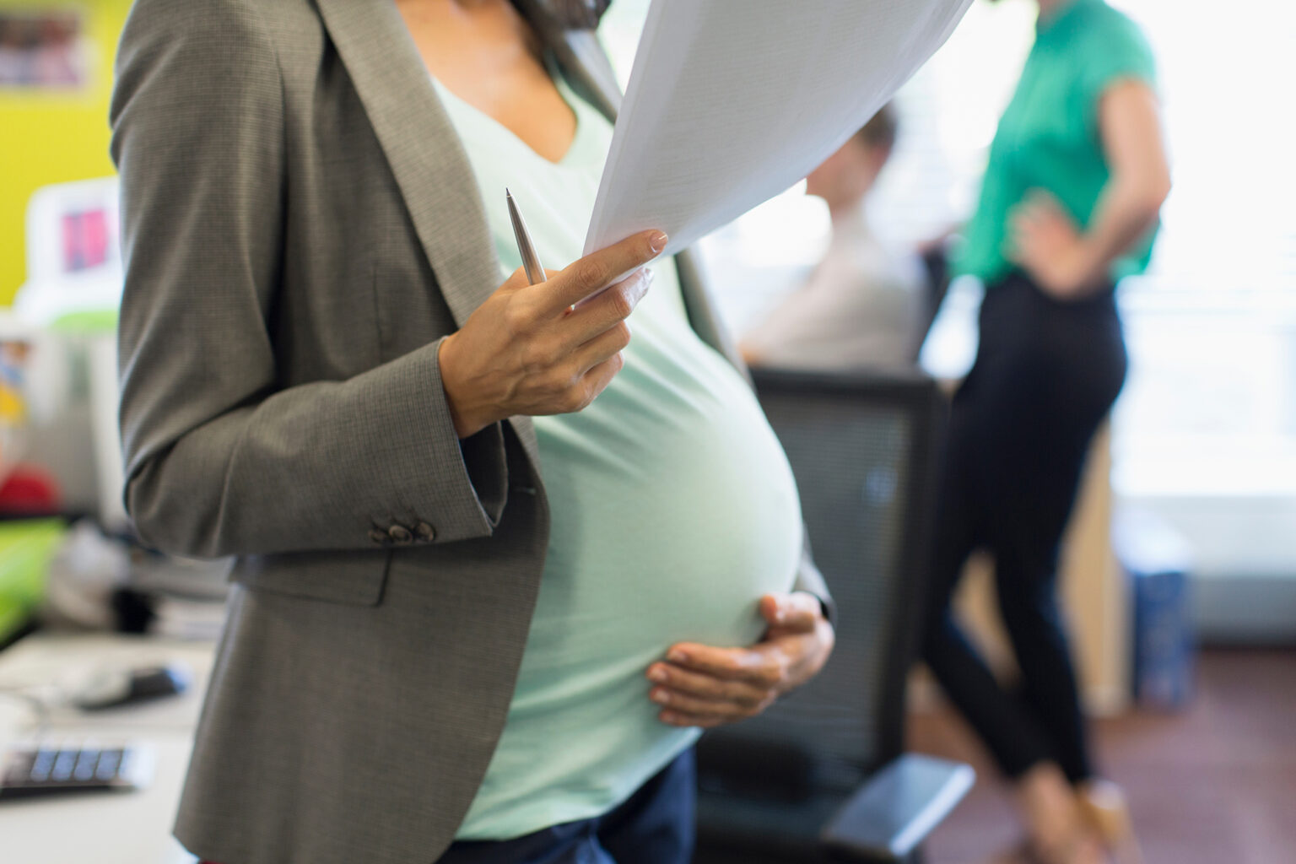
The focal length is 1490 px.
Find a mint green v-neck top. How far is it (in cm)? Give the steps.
Pixel: (623, 515)
Edges: (556, 75), (629, 796)
Size in pixels = sqrt((629 - 556)^2 + (796 - 75)^2) = 725 px
Actual size: about 57.7 cm
Distance = focal length * actual size / size in pixels = 1490 * 57.7 / 725 = 118.6 cm
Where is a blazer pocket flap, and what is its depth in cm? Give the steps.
Pixel: (318, 575)
Edges: (229, 571), (385, 578)
Size in pixels = sqrt((385 - 229)^2 + (578 - 571)^2) = 156 px
Actual size: about 11.6 cm
Distance = focal length * actual size / size in pixels = 1490 * 11.6 / 156 = 110.8 cm
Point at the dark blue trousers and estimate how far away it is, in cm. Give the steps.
Pixel: (1020, 510)
Edges: (1005, 771), (1036, 289)
Size in pixels = sqrt((1036 - 1005)^2 + (771 - 289)^2) = 483 px
Actual size: about 83.1 cm
Distance = focal length * actual size / size in pixels = 1490 * 83.1 / 483 = 256.4 cm
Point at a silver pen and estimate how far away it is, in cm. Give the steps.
Pixel: (525, 244)
Edges: (505, 189), (538, 283)
Size in pixels = sqrt((538 - 505)^2 + (283 - 189)^2) = 100 px
Actual size: about 6.3 cm
Distance = focal length * actual size / size in pixels = 1490 * 6.3 / 100 = 93.9 cm
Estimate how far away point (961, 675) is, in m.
2.627
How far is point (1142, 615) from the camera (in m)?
3.535
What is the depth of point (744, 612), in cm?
126.2
